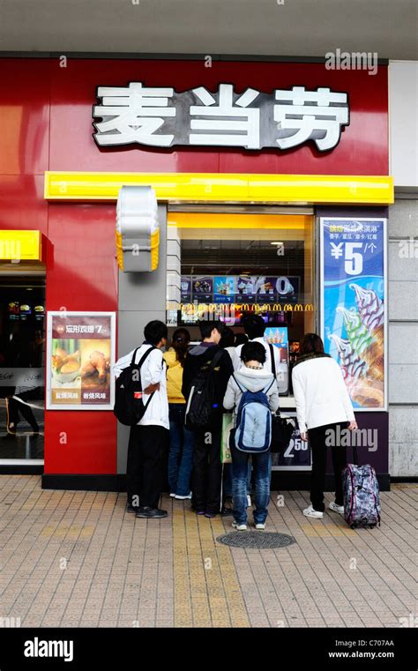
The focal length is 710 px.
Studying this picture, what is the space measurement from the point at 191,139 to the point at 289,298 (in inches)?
83.5

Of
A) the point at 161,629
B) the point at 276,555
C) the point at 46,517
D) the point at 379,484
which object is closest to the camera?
the point at 161,629

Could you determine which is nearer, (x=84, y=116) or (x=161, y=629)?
(x=161, y=629)

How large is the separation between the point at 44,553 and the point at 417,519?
351cm

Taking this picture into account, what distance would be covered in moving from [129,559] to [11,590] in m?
0.99

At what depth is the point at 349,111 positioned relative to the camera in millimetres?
8016

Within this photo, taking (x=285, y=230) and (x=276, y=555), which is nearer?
(x=276, y=555)

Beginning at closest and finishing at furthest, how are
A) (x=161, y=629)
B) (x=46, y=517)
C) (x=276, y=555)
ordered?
(x=161, y=629) < (x=276, y=555) < (x=46, y=517)

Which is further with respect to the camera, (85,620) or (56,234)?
(56,234)

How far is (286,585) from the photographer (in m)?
4.97

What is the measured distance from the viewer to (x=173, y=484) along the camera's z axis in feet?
24.6

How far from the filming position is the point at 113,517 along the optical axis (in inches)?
265

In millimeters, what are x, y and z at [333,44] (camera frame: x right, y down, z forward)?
(1373, -3203, 7797)

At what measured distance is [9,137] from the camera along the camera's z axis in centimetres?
791

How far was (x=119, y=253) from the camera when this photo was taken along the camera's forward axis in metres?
7.38

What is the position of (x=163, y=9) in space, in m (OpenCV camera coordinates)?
(-0.46, -3.29, 7.15)

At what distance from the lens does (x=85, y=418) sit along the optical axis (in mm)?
7848

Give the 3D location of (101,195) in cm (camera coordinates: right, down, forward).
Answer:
(-117, -153, 775)

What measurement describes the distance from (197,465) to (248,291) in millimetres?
2499

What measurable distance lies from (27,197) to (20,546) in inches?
154

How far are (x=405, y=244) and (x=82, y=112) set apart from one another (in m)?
4.08

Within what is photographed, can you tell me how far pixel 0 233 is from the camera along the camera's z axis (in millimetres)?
7520

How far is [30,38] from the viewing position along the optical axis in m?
7.63
